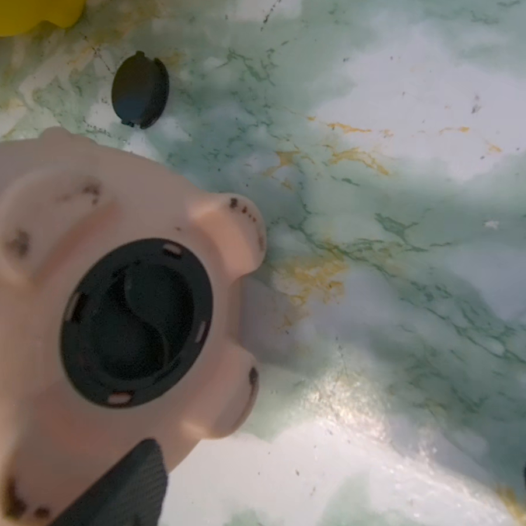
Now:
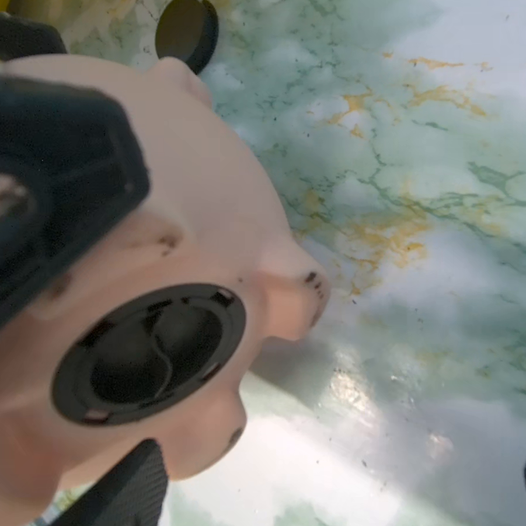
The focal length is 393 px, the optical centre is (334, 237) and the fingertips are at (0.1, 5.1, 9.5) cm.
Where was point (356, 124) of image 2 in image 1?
[287, 177]
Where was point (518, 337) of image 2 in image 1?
[415, 360]
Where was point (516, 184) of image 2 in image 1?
[412, 233]
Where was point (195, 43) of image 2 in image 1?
[148, 98]
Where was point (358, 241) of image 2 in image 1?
[289, 280]
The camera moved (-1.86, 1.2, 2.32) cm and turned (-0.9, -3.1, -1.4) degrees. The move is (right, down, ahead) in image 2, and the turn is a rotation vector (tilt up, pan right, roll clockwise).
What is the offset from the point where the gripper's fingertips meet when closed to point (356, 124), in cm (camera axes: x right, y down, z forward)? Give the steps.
In image 1: (287, 177)
Lens distortion: small
Without the rotation = (287, 177) rotated by (0.9, 3.1, 1.4) degrees = (310, 170)
Parallax in x = 310 − 356 = -46 px
Pixels from centre = 310 − 334 = -24 px
Depth = (focal length × move right − pixels from centre × move ahead) / parallax = (393 × (-1.86) − (-24) × 2.32) / (-46) = (-730.98 − (-55.68)) / (-46) = -675.3 / (-46) = 14.7 cm
Right of the camera ≈ 0.8 cm
Down from the camera ≈ -4.0 cm
Offset = (right, down, depth) − fingertips = (0.8, -4.0, 14.7) − (0.1, 5.1, 9.5) = (0.7, -9.1, 5.2) cm
Would closing now pinch that exact spot? no
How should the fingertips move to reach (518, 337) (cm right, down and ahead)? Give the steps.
In image 1: (415, 360)
Lens distortion: small
Without the rotation = (415, 360) rotated by (0.9, 3.1, 1.4) degrees = (434, 357)
Parallax in x = 434 − 518 = -84 px
Pixels from centre = 434 − 334 = 100 px
Depth = (focal length × move right − pixels from centre × move ahead) / parallax = (393 × (-1.86) − 100 × 2.32) / (-84) = (-730.98 − 232) / (-84) = -962.98 / (-84) = 11.5 cm
Right of the camera ≈ 5.4 cm
Down from the camera ≈ 2.7 cm
Offset = (right, down, depth) − fingertips = (5.4, 2.7, 11.5) − (0.1, 5.1, 9.5) = (5.3, -2.4, 2.0) cm
Would closing now pinch that exact spot? no
